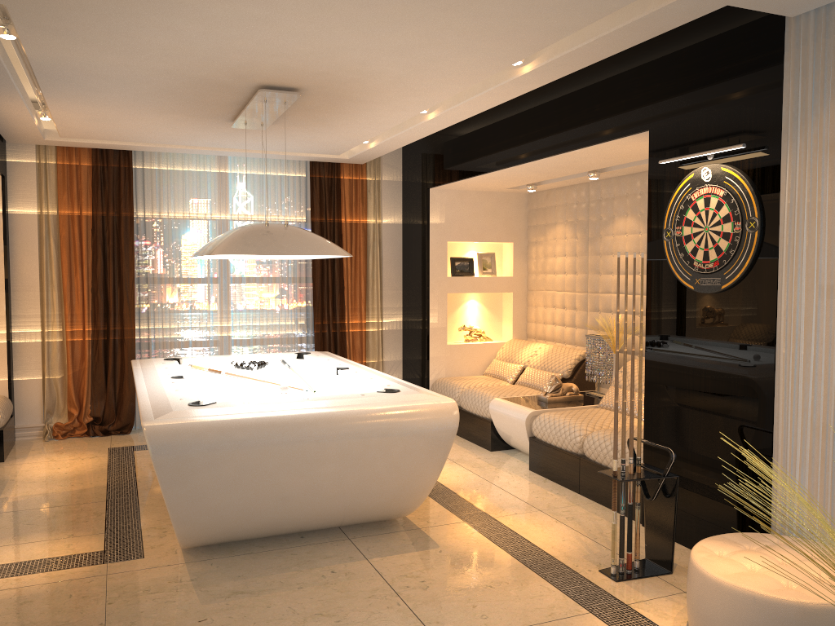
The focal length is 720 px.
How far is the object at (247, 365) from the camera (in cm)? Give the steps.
Edge pixels: (231, 363), (268, 363)
True size: about 28.1 cm
Size in pixels = 268 - 231 = 37 px
Distance = focal length * true size / size in pixels = 720 * 28.1 / 37 = 546.8 cm
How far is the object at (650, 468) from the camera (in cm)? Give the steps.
Edge pixels: (634, 438), (652, 500)
True size: about 32.8 cm
Size in pixels = sqrt((652 - 634)^2 + (500 - 438)^2) = 65 px
Distance = focal length * true size / size in pixels = 720 * 32.8 / 65 = 363.3 cm
